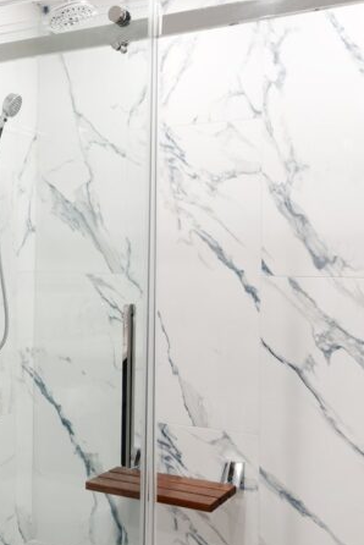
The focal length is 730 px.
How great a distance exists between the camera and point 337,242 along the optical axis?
269 cm

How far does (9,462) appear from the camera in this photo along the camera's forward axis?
2.08m

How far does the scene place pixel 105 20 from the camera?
74.4 inches

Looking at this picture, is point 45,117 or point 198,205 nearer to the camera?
point 45,117

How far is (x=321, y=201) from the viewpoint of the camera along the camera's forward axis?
2.72m

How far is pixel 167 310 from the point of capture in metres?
3.03

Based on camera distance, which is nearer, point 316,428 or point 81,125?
point 81,125

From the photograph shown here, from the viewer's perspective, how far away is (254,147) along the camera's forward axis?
9.34 feet

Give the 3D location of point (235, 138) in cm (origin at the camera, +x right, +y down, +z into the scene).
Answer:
(21, -53, 289)

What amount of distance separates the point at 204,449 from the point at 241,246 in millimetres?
824

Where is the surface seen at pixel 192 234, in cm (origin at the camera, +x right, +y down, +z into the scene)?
(4, -16, 298)

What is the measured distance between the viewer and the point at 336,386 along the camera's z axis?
2704 mm

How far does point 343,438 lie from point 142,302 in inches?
46.8

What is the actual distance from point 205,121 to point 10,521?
1.68 metres

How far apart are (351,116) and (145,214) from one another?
115 centimetres

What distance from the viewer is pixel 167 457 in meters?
3.03

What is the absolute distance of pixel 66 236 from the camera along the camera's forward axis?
77.4 inches

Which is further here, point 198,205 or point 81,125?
point 198,205

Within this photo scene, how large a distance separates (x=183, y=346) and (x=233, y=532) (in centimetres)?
75

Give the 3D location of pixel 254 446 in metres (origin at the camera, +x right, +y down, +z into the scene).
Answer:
(0.28, 0.67, 2.85)

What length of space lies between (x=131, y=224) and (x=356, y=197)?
110 centimetres
